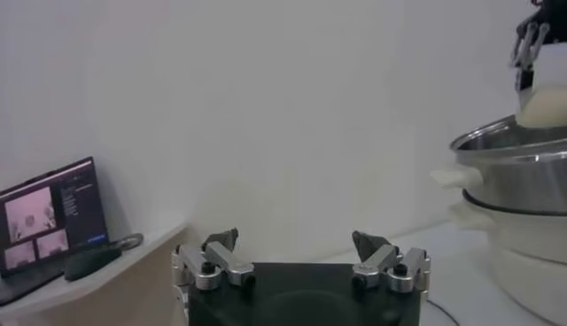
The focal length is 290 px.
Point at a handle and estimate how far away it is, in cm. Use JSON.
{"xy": [459, 175], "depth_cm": 35.5}
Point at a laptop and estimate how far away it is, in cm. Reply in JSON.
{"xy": [51, 215], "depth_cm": 81.3}
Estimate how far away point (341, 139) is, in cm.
70.8
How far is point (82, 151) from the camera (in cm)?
83.2
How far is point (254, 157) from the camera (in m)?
0.749
